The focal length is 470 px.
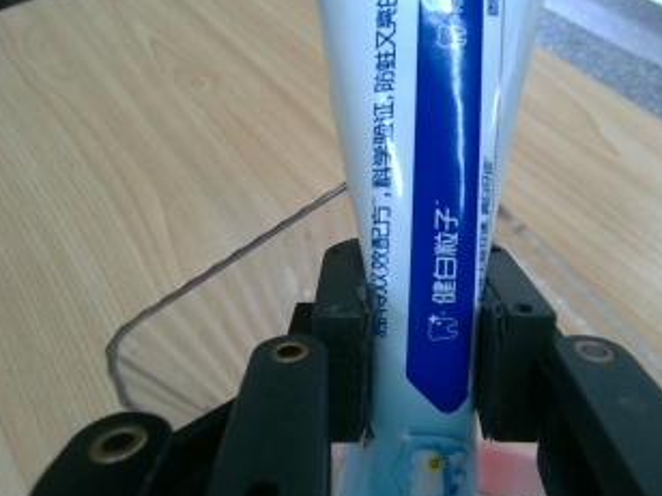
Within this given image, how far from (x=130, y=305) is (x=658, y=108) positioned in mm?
1335

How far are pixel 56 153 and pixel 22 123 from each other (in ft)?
0.128

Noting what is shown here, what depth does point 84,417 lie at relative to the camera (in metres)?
0.203

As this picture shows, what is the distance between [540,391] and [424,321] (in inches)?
0.85

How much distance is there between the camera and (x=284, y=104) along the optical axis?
29.6 centimetres

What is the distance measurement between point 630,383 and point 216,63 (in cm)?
32.0

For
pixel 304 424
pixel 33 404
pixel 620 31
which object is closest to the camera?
pixel 304 424

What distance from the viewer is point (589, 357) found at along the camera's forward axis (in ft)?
0.217

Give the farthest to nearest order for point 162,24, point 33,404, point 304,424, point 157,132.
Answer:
1. point 162,24
2. point 157,132
3. point 33,404
4. point 304,424

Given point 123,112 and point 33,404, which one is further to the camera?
point 123,112

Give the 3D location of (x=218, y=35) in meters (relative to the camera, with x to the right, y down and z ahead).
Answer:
(-0.079, -0.151, 0.338)

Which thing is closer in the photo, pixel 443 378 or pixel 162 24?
pixel 443 378

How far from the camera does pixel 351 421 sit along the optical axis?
0.258 feet

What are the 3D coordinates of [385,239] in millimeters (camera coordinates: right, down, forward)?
(9, -1, 79)

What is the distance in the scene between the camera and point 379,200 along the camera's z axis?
7.9cm

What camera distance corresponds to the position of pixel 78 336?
22.3 cm

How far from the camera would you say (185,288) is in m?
0.232

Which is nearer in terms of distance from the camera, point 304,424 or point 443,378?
point 304,424

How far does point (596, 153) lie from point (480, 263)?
0.231 m

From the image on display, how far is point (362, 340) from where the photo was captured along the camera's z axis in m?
0.076

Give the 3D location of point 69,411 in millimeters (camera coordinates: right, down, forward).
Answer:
(-109, 69, 205)

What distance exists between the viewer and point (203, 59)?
0.324 meters

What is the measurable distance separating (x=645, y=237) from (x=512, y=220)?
0.069 m
